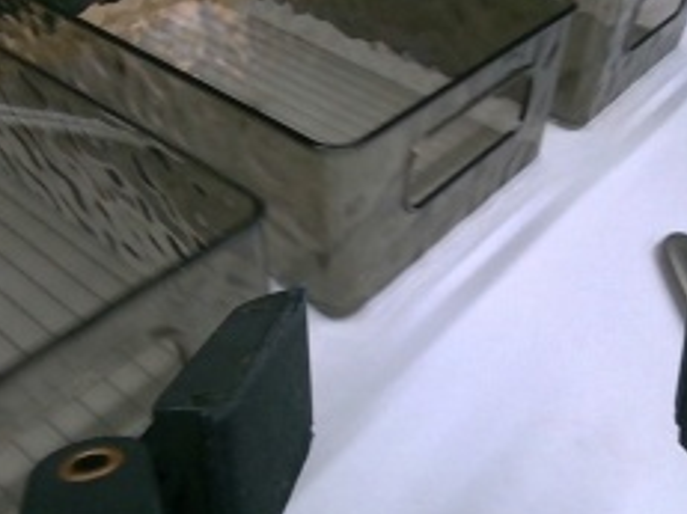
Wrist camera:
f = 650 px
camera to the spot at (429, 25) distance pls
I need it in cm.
32.8 centimetres
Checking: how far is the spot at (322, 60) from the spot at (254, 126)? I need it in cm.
19.1 centimetres
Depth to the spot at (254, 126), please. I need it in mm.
207 millimetres
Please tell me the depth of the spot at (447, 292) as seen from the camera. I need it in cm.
25.3 centimetres
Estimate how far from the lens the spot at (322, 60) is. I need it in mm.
382 millimetres
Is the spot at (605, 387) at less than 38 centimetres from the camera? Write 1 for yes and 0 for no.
1
